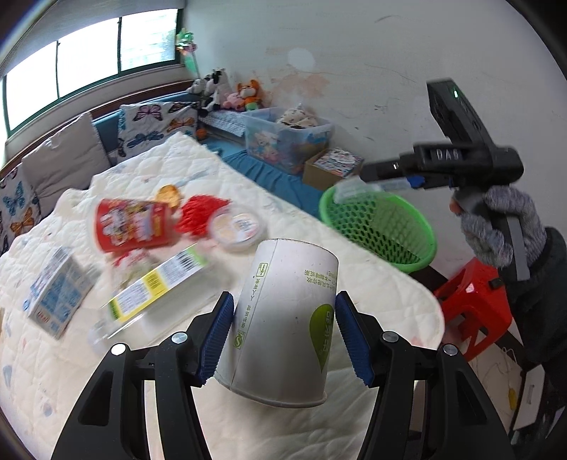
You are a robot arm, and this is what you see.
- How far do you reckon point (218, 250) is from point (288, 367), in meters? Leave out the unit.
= 0.217
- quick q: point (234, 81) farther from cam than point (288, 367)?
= yes
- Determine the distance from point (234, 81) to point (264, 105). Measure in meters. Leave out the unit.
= 0.389
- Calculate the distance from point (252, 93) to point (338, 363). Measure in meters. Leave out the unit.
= 1.515
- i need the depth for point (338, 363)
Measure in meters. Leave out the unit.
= 0.188
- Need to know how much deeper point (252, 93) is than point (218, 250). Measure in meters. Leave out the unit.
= 0.920
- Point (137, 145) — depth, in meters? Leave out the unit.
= 1.083
